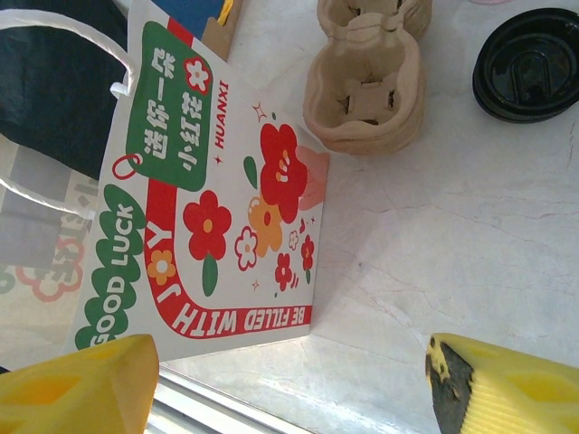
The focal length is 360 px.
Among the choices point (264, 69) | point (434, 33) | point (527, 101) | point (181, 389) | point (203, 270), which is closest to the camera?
point (203, 270)

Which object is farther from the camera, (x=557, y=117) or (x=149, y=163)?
(x=557, y=117)

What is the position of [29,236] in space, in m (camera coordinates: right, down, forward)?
(-0.184, 0.013, 0.254)

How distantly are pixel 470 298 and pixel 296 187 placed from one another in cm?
19.0

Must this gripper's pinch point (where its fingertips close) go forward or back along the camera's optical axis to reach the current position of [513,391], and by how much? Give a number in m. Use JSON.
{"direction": "back", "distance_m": 0.030}

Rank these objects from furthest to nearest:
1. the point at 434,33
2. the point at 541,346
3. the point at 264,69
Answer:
the point at 264,69 → the point at 434,33 → the point at 541,346

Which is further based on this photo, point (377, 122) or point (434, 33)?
point (434, 33)

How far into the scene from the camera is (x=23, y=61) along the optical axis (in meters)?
0.197

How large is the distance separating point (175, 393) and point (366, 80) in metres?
0.438

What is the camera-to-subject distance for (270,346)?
0.403 m

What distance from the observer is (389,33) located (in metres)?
0.329

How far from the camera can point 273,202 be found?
30.9cm

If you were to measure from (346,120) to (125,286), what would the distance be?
271mm

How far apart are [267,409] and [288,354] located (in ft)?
0.208

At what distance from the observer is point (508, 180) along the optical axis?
1.068 ft

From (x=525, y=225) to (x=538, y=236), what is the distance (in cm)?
1.4

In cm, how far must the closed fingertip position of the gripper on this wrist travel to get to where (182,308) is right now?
14.0

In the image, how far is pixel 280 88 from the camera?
1.572ft

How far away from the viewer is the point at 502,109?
0.306 m

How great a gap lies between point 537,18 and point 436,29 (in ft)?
0.369

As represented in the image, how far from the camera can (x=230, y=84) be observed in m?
0.263

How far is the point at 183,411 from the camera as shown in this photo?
439mm

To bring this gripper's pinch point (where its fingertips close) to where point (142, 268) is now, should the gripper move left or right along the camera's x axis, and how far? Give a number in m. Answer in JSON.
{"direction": "left", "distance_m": 0.078}

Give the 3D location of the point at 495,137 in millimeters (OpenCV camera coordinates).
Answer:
(202, -77, 339)

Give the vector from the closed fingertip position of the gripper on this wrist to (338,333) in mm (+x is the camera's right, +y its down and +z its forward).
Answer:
(54, 85, 277)

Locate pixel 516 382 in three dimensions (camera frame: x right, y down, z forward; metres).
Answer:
(0.045, 0.032, 0.068)

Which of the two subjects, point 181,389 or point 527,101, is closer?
point 527,101
